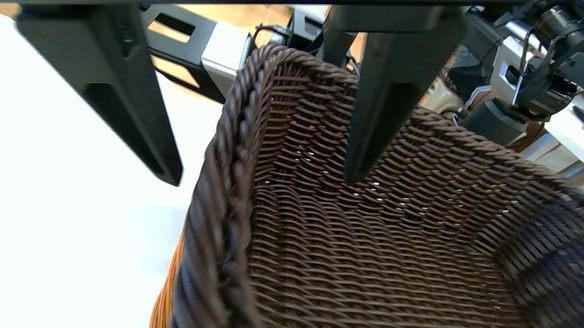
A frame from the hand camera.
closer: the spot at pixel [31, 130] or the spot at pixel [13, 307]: The spot at pixel [13, 307].
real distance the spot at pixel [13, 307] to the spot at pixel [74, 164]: 11.7 centimetres.
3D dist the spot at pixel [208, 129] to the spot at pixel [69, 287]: 19.8 centimetres.
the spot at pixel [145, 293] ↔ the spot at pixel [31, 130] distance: 18.5 centimetres.
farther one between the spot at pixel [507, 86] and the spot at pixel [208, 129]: The spot at pixel [507, 86].
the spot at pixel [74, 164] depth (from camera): 26.1 centimetres.
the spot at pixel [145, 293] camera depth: 21.9 centimetres.
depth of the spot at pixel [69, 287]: 20.5 centimetres.
